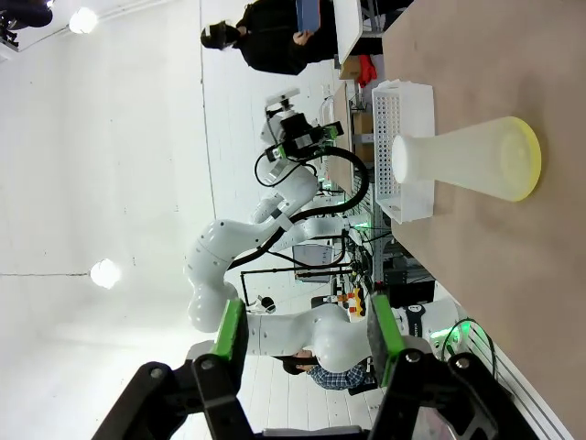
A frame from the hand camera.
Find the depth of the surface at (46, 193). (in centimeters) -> 409.7 centimeters.
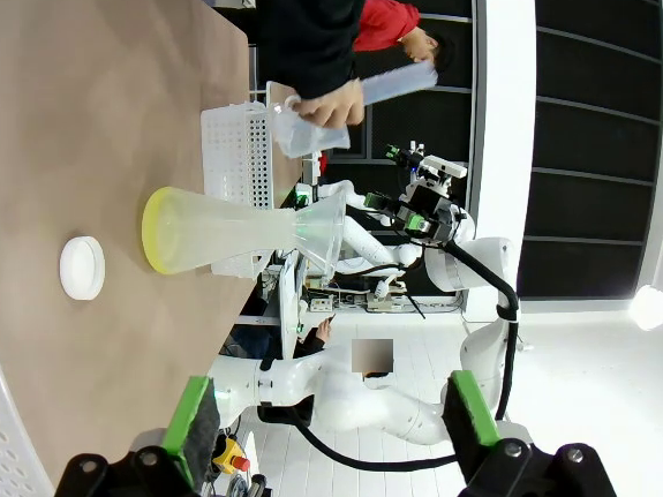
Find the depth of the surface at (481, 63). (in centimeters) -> 394.0 centimeters.
